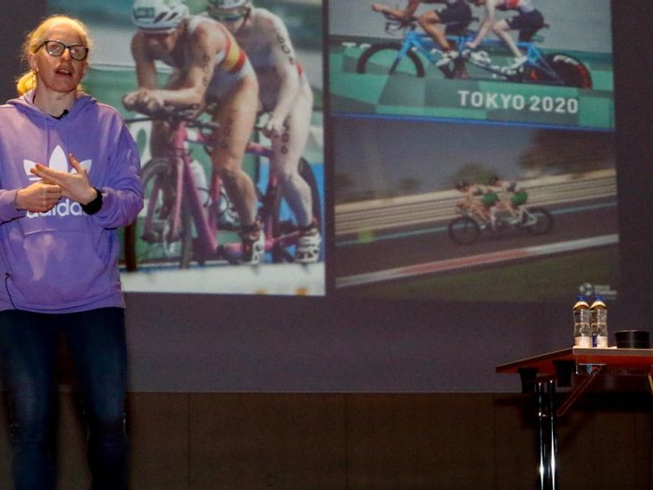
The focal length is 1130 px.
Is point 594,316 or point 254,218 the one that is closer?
point 594,316

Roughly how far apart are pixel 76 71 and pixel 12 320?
1.83 ft

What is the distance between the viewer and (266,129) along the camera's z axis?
4.75 m

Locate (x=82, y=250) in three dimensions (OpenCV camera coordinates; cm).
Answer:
(-51, 1, 239)

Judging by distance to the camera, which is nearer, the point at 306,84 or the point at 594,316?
the point at 594,316

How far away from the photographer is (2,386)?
4.42 m

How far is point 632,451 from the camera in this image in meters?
5.19

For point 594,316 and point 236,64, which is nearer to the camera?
point 594,316

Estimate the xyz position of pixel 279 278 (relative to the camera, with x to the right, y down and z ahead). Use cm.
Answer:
(-20, 14, 471)

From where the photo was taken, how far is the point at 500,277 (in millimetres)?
4960

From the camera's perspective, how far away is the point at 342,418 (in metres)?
4.85

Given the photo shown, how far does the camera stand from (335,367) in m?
4.78

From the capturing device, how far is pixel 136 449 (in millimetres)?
4626

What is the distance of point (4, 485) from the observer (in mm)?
4477

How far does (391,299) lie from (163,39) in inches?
57.0

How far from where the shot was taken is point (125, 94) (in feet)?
15.1

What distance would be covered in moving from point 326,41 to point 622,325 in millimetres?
1856

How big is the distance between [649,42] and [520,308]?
1483 millimetres

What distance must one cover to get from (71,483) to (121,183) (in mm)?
2354

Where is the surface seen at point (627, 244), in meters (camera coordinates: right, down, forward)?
(1.40, 0.00, 5.17)

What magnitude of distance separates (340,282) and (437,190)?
0.60m
